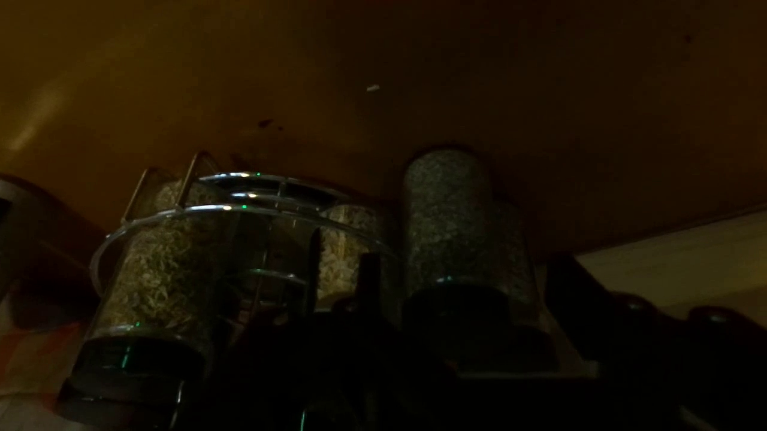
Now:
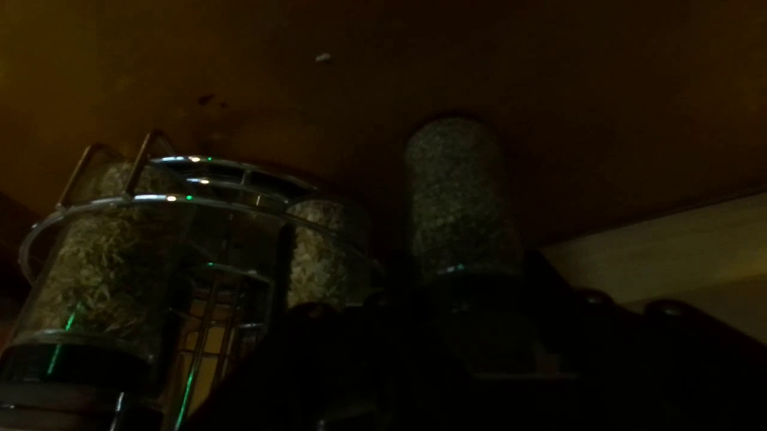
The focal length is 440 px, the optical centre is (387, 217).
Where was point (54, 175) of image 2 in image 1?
[117, 188]
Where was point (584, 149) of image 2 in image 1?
[603, 168]
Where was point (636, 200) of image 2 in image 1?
[649, 215]
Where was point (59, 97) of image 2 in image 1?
[136, 118]
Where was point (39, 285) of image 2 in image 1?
[120, 283]
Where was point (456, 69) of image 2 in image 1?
[491, 95]
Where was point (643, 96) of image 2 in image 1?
[657, 120]
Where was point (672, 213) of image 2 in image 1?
[683, 228]
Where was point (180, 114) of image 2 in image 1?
[241, 134]
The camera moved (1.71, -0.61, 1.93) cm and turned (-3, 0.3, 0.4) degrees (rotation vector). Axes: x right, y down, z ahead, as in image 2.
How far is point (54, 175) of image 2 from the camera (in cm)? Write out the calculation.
In image 1: (117, 188)
Lens distortion: small
With the camera's turn undone = (117, 188) rotated by (3, -0.3, -0.4) degrees = (112, 167)
Parallax in x = 112 - 54 = 58 px
Pixels from centre = 112 - 387 = -275 px
Depth = (focal length * move right - pixels from centre * move ahead) / parallax = (440 * 1.71 - (-275) * 1.93) / 58 = (752.4 - (-530.75)) / 58 = 1283.15 / 58 = 22.1 cm
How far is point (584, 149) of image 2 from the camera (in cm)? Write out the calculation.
In image 1: (603, 168)
Lens distortion: small
With the camera's turn undone = (603, 168) rotated by (3, -0.3, -0.4) degrees = (601, 143)
Parallax in x = 601 - 584 = 17 px
Pixels from centre = 601 - 387 = 214 px
Depth = (focal length * move right - pixels from centre * move ahead) / parallax = (440 * 1.71 - 214 * 1.93) / 17 = (752.4 - 413.02) / 17 = 339.38 / 17 = 20.0 cm
